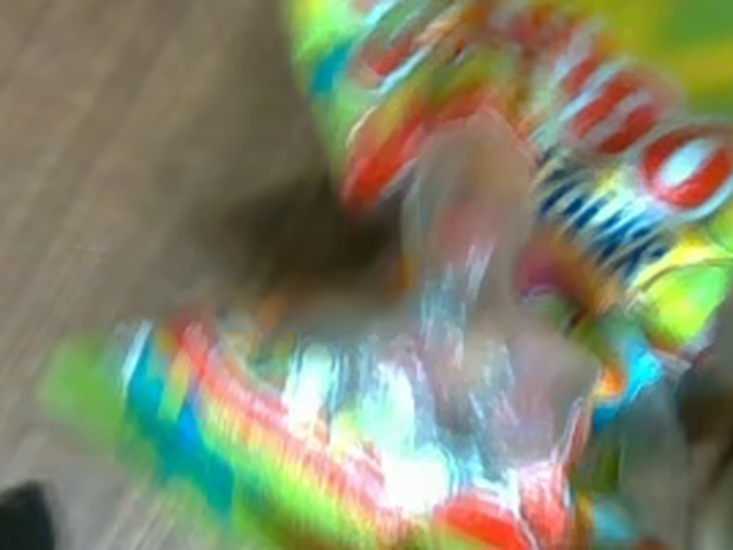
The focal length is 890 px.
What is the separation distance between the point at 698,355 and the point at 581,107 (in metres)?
0.072

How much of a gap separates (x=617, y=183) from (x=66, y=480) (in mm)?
146

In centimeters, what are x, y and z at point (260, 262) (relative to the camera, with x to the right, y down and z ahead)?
(-2.5, -0.3, 21.8)

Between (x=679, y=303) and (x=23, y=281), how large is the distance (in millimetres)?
155

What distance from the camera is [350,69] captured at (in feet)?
0.600

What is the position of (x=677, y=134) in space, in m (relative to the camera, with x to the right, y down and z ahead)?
(0.066, -0.030, 0.180)

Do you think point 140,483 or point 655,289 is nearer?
point 655,289

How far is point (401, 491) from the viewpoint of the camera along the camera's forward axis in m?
0.178

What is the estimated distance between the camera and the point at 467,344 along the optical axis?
17.1 cm

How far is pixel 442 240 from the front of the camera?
173 millimetres

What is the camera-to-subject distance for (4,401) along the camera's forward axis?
0.222 meters

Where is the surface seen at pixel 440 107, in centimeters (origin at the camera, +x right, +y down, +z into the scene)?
(1.5, -3.4, 17.9)

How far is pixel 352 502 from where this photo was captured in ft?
0.592

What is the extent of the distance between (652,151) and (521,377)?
0.181ft

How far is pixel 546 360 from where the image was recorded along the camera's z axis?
172 millimetres

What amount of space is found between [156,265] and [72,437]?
1.77 inches

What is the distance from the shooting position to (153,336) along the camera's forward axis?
18.6cm

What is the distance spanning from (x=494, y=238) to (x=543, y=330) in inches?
0.82

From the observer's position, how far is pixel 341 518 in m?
0.182

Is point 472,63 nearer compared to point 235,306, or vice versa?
point 472,63

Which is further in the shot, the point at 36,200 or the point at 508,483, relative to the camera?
the point at 36,200
